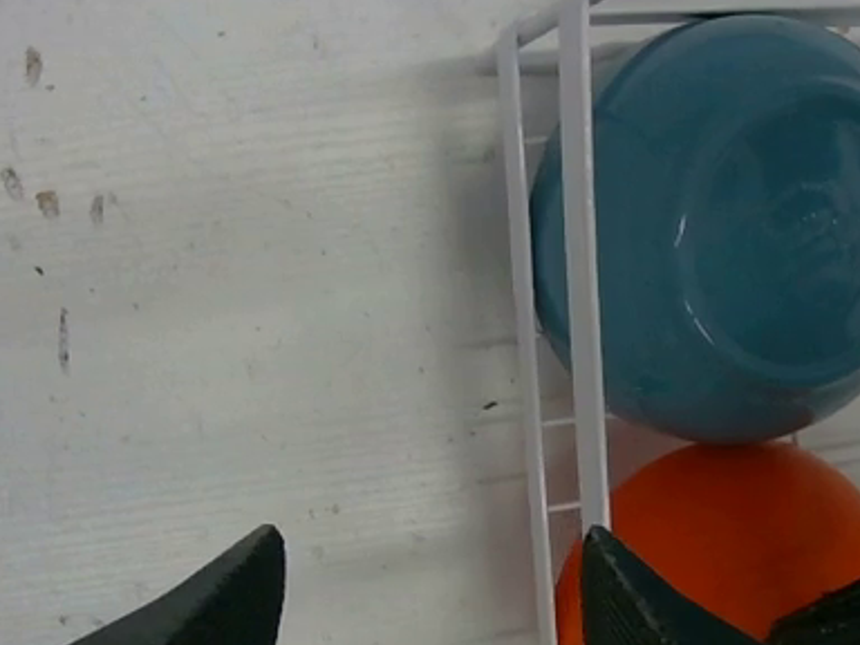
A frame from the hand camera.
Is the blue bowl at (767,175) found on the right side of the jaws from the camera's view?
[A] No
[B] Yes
[B] Yes

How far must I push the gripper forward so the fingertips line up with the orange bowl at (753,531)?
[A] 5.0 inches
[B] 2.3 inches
[B] 2.3 inches

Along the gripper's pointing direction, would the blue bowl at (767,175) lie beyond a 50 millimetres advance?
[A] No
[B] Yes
[B] Yes

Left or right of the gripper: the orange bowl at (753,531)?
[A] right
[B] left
[A] right

